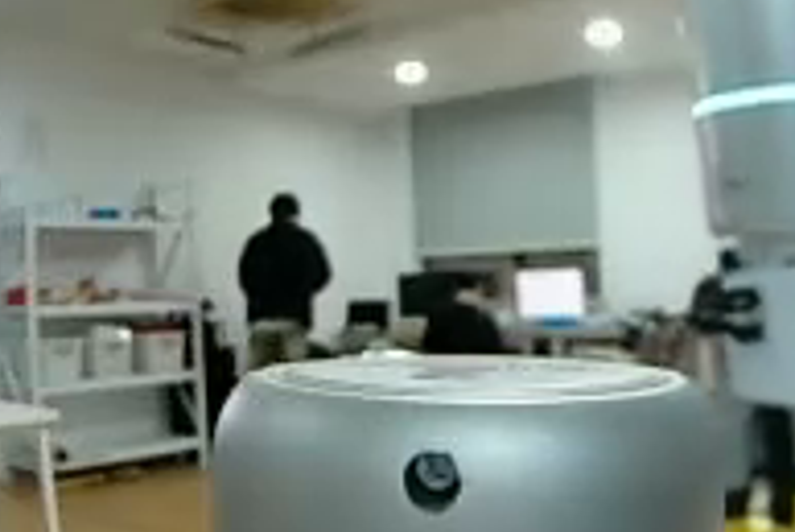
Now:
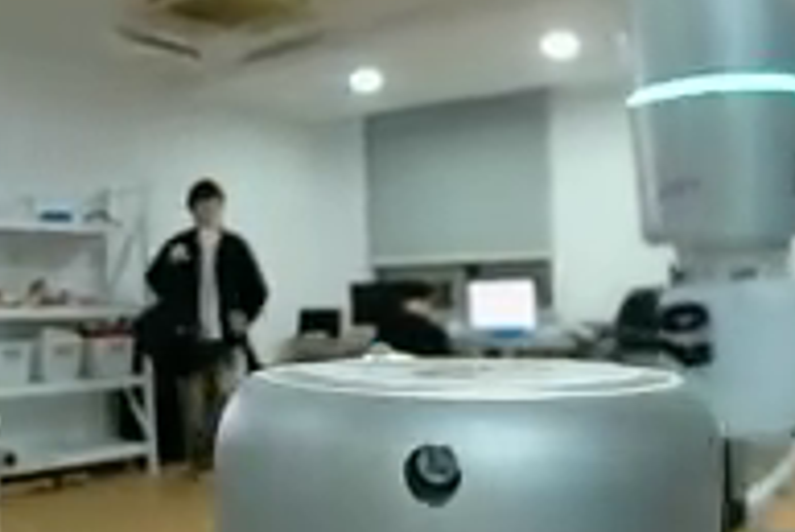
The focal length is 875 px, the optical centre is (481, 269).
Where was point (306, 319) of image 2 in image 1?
[355, 311]
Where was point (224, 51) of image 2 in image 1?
[269, 46]
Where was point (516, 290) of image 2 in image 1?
[564, 279]
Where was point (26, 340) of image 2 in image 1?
[76, 336]
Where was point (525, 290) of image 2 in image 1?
[572, 279]
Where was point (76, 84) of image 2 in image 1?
[121, 82]
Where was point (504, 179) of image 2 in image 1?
[550, 168]
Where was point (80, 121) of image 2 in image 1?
[126, 119]
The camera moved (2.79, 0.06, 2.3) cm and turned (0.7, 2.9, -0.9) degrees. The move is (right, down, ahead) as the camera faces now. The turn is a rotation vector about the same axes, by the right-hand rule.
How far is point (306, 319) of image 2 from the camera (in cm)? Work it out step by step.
Match in image 1: (355, 311)
Lens distortion: small
Corrected for the turn = (355, 311) rotated by (-0.7, -2.9, 0.9) degrees = (309, 320)
Disparity in x = 309 - 306 = 3 px, too small to triangulate
Depth ≈ 625.6 cm
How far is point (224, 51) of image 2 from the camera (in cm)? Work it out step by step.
Match in image 1: (269, 46)
Lens distortion: too large to triangulate
Depth ≈ 508.5 cm
